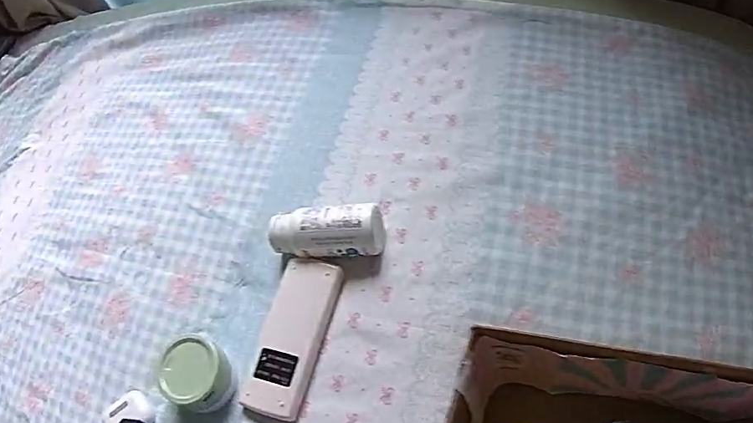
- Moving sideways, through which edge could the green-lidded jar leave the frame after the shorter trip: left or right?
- Left.
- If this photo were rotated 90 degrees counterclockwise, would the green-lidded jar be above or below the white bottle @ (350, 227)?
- Below.
